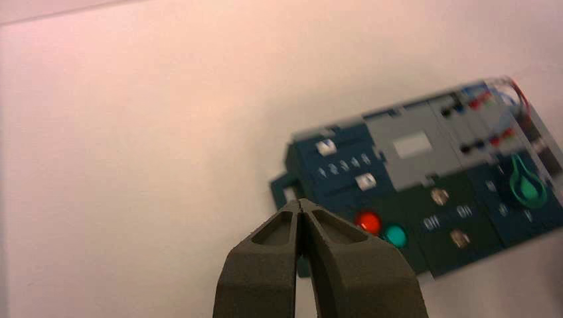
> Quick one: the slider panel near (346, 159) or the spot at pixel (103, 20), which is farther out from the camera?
the spot at pixel (103, 20)
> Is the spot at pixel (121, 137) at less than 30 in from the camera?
Yes.
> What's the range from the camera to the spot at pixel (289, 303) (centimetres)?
The camera is 7.0 cm from the spot at pixel (289, 303).
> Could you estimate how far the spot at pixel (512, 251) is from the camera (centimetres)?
Somewhere near 42.6 cm.
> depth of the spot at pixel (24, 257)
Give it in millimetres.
Roughly 393 mm.
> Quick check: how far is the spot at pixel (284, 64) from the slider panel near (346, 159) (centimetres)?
Roughly 23.5 cm.
